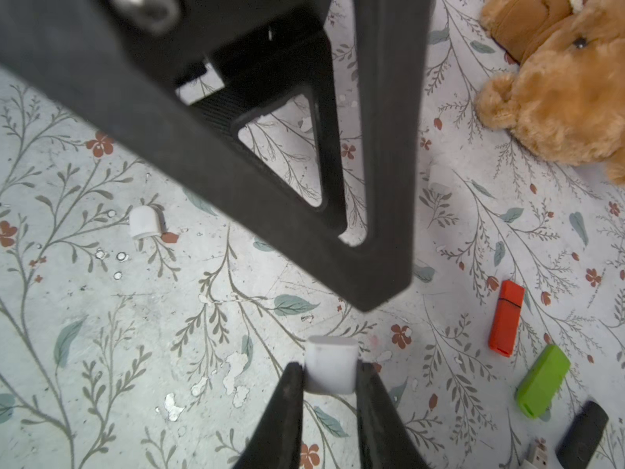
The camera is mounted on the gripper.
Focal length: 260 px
Is it false that the white cap at x=331, y=361 is closer to the camera than the teddy bear?
No.
To spot the teddy bear near the beginning of an edge-to-edge sweep of the photo, should the sweep begin at the right or left edge?
Right.
Which side of the white cap at x=331, y=361, left or right in the camera view, faces away from the teddy bear?
Left.
Would a depth camera at this viewpoint give the lime-green drive at x=542, y=381 a greater depth reading than the white cap at x=331, y=361?
Yes.
Which way, right or left, would the white cap at x=331, y=361 travel in the picture if someone kicked it straight at the orange-red drive at x=507, y=318?
Right.
If someone viewed this photo upside down, would the teddy bear look higher than the black drive at x=583, y=434 to them?
No.
